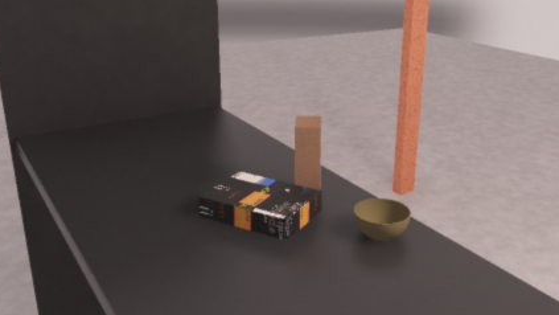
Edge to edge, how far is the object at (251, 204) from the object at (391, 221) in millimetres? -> 75 mm
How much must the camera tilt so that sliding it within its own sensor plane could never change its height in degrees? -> 68 deg
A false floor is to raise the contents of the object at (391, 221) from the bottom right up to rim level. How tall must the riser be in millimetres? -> 37 mm
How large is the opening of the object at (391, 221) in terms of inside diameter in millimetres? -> 88 mm
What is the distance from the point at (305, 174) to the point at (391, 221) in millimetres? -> 173 mm
